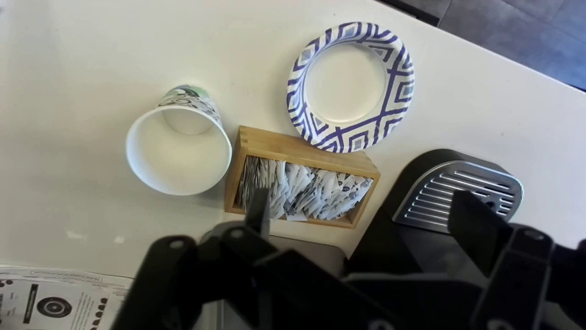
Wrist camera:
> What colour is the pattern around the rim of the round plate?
The pattern is blue-purple on white.
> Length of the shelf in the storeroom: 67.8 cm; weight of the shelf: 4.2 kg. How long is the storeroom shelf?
The storeroom shelf is 67.8 cm long.
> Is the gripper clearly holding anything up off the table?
No, nothing can be seen held up in the gripper.
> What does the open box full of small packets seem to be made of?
It seems to be made of light-coloured wood.
> What's the camera depth reading for the drip tray located at (x=437, y=194)?
0.480 m.
> For this image, is point (x=328, y=55) less than 0.93 m away from the camera? (Y/N)
Y
